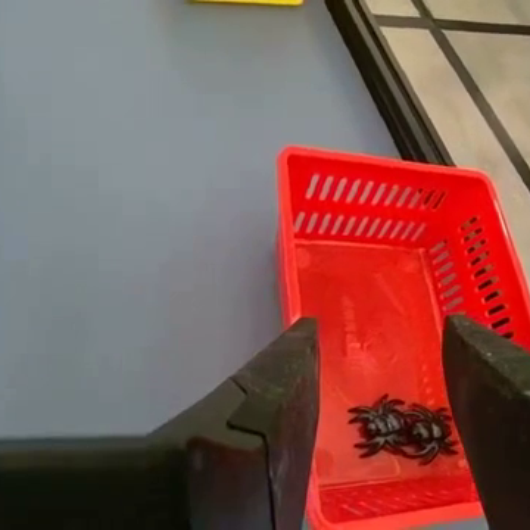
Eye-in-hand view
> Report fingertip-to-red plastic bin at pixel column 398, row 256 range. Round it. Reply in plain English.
Measured from the fingertips, the red plastic bin at pixel column 398, row 256 is 17 centimetres away.
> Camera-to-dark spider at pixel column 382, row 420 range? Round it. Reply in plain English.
From the viewpoint of this photo, the dark spider at pixel column 382, row 420 is 22 centimetres away.
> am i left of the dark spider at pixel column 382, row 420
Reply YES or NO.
YES
